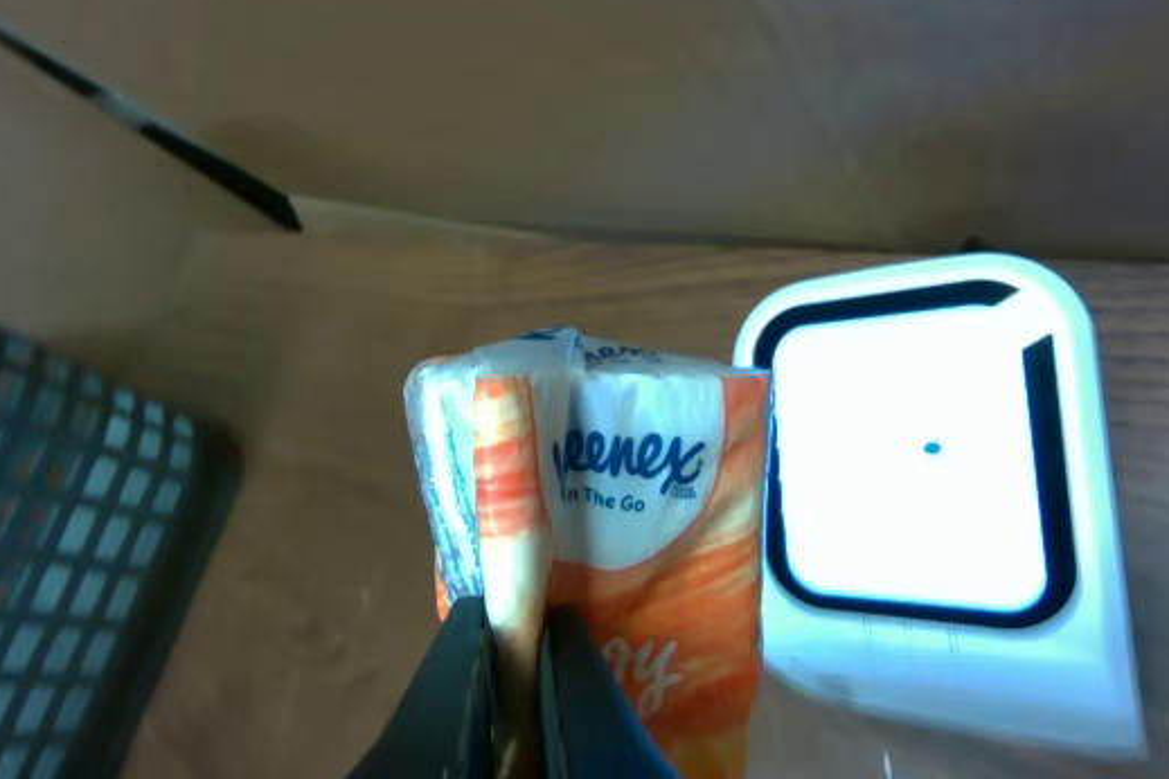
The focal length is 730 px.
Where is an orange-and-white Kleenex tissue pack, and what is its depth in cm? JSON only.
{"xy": [591, 440], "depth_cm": 9.1}
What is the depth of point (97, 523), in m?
0.475
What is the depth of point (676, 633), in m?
0.098
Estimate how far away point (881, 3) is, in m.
0.191
